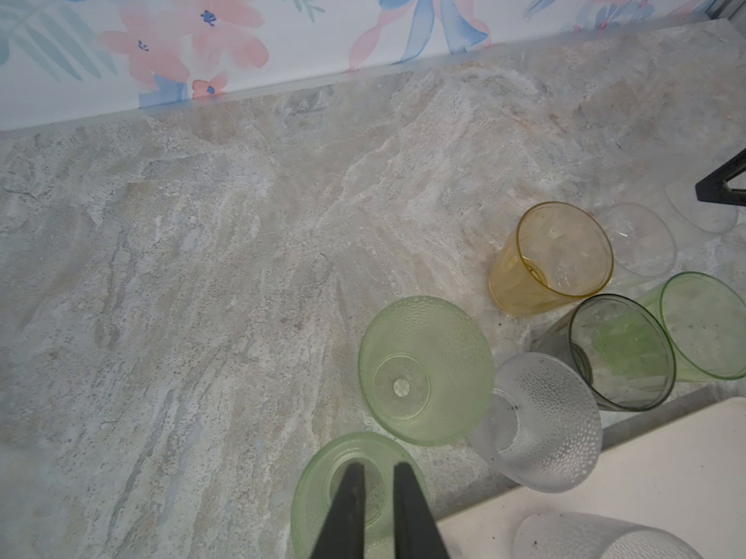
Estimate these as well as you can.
The side offset from the fingertips to the frosted tumbler at (569, 547) works out to 103 millimeters to the right.
For pointing at the frosted tumbler at (569, 547), the required shift in the wrist image is down.
From the lens, the frosted tumbler at (569, 547) is about 188 millimeters away.
